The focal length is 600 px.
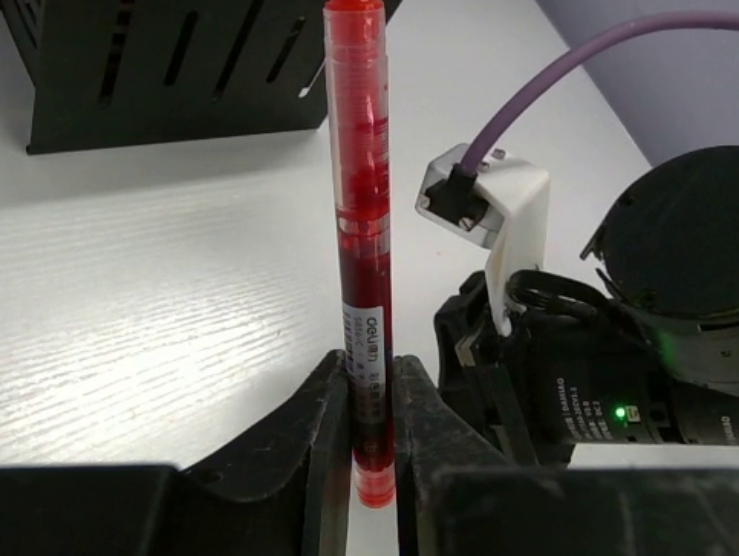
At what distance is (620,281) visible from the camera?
0.165m

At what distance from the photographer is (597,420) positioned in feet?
0.751

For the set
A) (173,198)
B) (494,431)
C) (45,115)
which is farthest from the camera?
(173,198)

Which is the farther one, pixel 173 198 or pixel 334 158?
pixel 173 198

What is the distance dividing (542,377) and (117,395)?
0.624ft

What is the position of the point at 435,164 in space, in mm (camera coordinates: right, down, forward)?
(27, -45, 241)

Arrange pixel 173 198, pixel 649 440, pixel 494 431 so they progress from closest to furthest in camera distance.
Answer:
pixel 649 440 → pixel 494 431 → pixel 173 198

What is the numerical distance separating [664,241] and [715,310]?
0.083 feet

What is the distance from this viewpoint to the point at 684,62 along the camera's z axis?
68.3 cm

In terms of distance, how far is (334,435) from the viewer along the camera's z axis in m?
0.099

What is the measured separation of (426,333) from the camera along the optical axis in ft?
1.273

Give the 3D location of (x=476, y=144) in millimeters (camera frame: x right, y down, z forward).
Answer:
(41, -51, 229)

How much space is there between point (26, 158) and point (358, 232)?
0.275m

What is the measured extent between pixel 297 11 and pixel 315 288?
15.2 cm

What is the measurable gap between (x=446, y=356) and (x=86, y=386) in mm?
162

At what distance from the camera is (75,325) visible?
11.19 inches

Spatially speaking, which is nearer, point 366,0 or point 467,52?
point 366,0

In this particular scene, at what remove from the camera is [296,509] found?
0.229 feet

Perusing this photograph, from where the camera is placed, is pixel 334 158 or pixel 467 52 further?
pixel 467 52

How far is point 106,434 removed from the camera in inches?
10.53

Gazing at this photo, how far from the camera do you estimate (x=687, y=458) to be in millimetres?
460

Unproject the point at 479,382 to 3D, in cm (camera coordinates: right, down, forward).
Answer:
(4.7, 4.4, 25.1)

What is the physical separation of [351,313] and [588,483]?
0.272 feet
